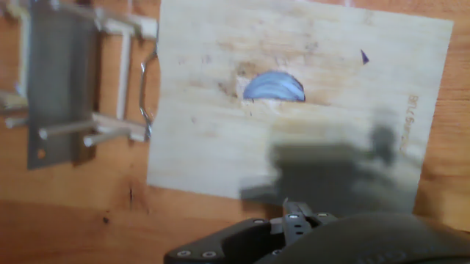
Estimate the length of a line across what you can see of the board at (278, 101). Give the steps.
True size ≈ 32.3 cm
Endpoints: (160, 86), (431, 122)
Apparent size = √((431 − 160)² + (122 − 86)²) = 273 px
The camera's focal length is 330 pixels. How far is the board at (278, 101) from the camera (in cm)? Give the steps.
Distance = focal length × true size ÷ apparent size = 330 × 32.3 ÷ 273 = 39.0 cm
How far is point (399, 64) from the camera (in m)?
0.38
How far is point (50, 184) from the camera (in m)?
0.46
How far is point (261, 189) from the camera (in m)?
0.42
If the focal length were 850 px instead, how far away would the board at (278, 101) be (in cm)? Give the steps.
Distance = focal length × true size ÷ apparent size = 850 × 32.3 ÷ 273 = 100.6 cm
